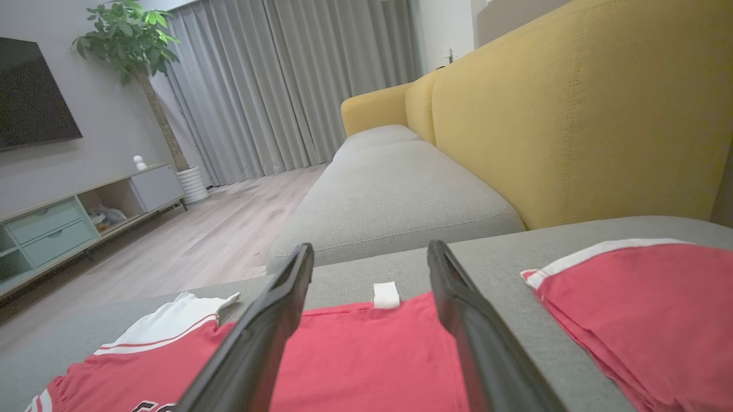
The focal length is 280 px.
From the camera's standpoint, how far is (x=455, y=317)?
3.12 inches

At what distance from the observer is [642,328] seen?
0.591 ft

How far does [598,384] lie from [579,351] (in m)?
0.03

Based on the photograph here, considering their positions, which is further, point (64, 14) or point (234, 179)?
point (234, 179)

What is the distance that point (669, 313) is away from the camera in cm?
18.0

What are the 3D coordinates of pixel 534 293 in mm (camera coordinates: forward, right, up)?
(266, 158, -61)

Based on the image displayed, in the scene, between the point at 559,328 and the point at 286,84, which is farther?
the point at 286,84

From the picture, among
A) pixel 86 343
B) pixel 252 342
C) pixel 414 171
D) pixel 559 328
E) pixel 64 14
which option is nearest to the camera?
pixel 252 342

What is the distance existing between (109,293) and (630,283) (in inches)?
77.15

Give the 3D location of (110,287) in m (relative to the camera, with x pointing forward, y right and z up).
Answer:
(1.476, -1.382, -0.316)

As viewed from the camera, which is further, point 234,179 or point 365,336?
point 234,179

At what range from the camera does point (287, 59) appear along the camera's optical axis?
3198 millimetres

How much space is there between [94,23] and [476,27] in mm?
3198

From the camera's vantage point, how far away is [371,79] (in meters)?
3.28

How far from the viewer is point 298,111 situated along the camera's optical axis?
134.72 inches

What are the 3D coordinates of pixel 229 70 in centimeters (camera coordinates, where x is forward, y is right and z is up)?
(324.1, -159.5, 185.2)

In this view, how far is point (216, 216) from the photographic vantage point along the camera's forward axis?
92.56 inches

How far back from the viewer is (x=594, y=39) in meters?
0.39

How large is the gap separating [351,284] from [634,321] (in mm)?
264

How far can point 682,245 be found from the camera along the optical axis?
236mm

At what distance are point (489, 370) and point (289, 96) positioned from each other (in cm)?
378.7

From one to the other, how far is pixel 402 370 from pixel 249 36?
391.6 cm

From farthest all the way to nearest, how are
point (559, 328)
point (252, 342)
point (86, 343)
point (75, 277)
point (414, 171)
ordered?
point (75, 277) → point (414, 171) → point (86, 343) → point (559, 328) → point (252, 342)
